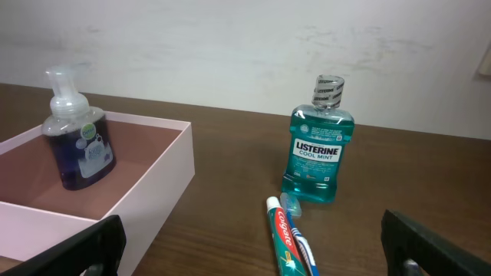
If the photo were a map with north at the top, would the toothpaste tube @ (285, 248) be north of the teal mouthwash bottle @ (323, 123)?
No
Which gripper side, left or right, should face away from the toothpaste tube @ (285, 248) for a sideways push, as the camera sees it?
Left
